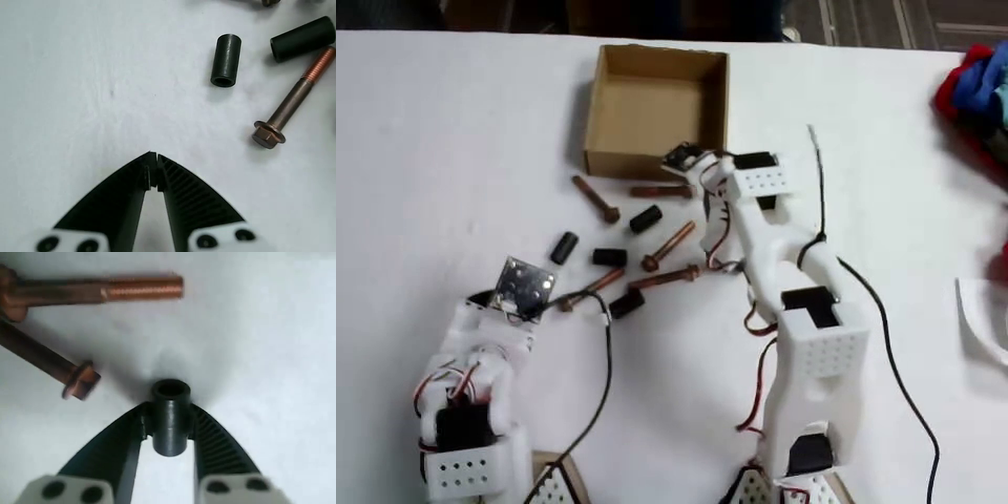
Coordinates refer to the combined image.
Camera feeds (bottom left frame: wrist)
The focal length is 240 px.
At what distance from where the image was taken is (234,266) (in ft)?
0.256

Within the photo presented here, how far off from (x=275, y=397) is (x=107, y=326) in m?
0.076

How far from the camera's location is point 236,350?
93 mm

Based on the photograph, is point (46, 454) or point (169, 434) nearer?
point (169, 434)

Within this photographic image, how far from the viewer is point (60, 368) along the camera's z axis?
3.59 inches

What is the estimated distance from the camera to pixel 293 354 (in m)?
0.091

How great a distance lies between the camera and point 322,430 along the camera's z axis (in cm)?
10.8

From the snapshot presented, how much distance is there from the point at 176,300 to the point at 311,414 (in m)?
0.076

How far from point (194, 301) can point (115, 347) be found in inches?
1.46

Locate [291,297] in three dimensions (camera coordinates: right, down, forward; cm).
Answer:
(4.0, -2.8, 8.1)

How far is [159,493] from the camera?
0.146 meters

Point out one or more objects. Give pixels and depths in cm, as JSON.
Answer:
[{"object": "black sleeve", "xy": [170, 409], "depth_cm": 10.3}, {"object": "white worktop", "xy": [262, 331], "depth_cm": 8.8}]

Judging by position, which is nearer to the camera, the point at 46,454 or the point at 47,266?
the point at 47,266

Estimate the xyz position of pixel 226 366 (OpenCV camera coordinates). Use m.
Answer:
(0.022, -0.005, 0.097)

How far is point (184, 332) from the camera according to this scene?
0.091 m

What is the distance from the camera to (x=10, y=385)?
114 millimetres

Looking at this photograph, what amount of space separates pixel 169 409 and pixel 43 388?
0.202 feet

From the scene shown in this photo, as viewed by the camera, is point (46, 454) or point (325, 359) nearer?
point (325, 359)
